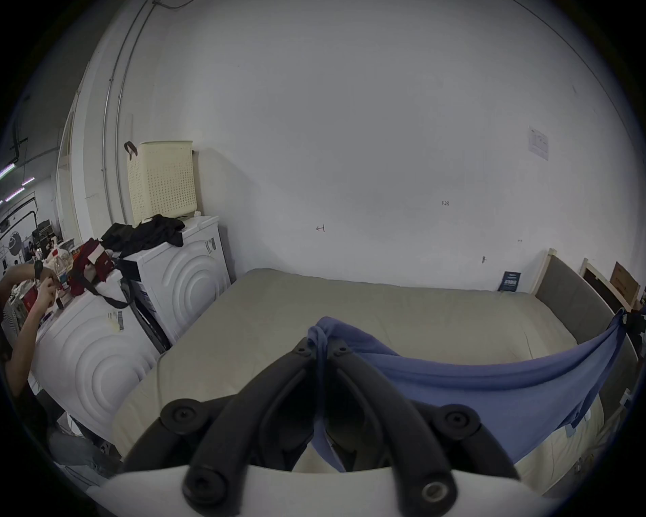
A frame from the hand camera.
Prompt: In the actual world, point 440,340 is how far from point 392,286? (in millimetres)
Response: 400 millimeters.

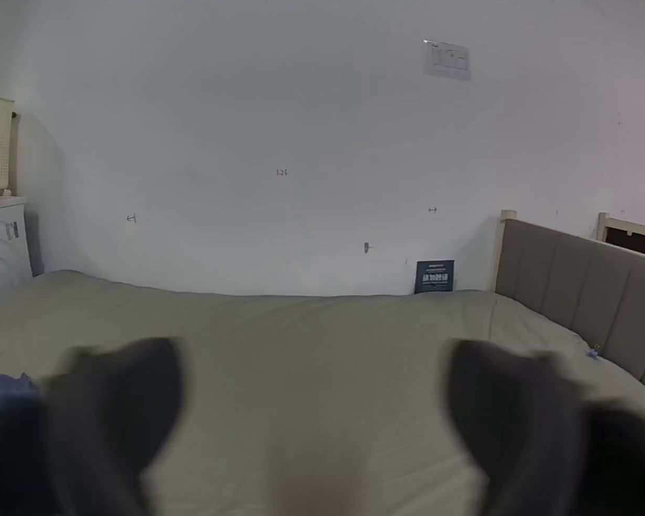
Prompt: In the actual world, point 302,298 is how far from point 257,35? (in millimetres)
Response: 1018 millimeters.

